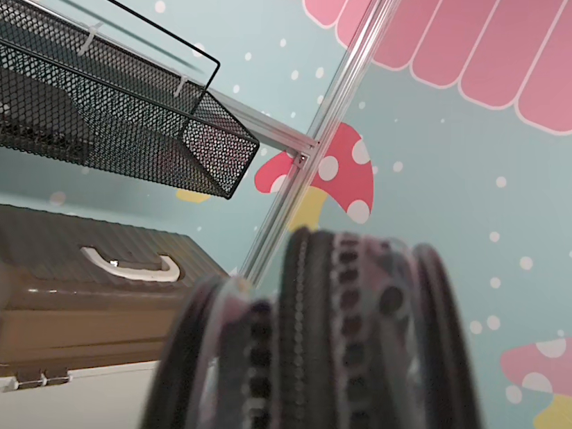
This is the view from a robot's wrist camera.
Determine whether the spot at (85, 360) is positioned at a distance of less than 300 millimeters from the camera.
No.
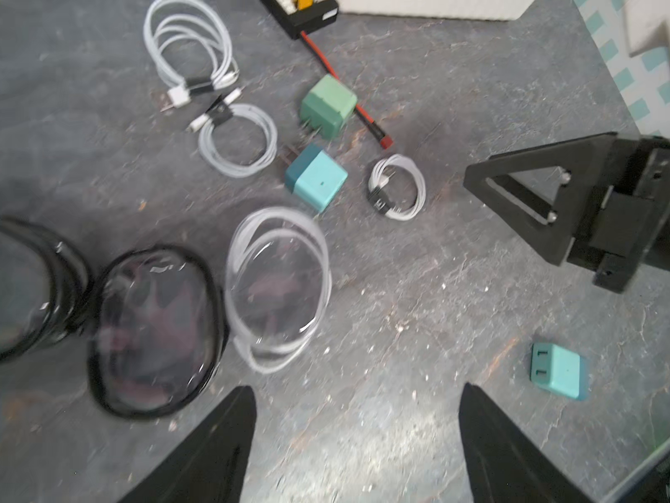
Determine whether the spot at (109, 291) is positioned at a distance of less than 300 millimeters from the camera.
Yes.
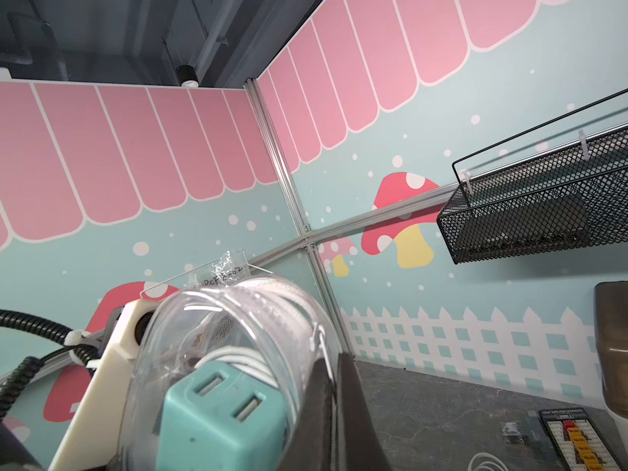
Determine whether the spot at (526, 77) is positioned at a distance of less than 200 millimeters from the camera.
No.
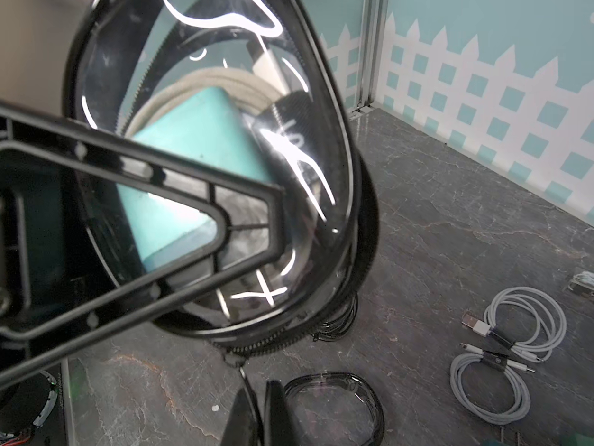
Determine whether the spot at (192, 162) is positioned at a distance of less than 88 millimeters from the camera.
Yes.
